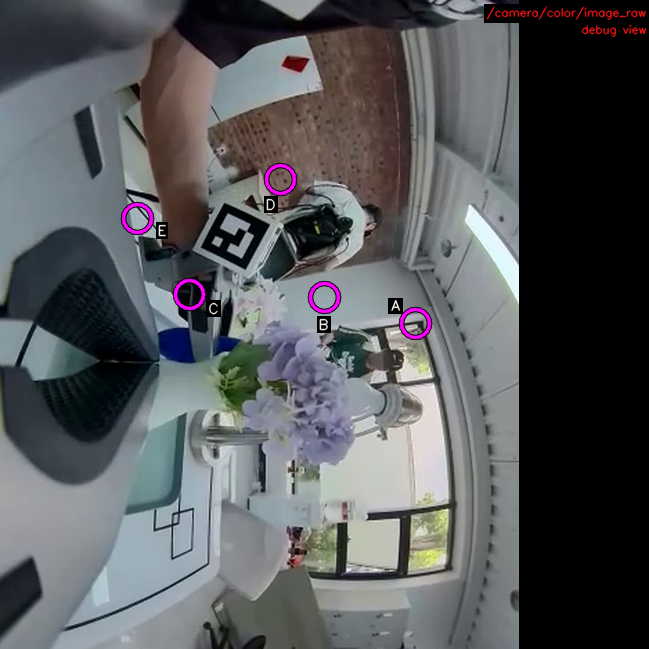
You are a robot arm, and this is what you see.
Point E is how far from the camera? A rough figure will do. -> 0.4 m.
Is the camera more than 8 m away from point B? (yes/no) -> No.
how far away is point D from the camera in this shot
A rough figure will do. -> 2.4 m.
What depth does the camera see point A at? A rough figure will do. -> 2.8 m.
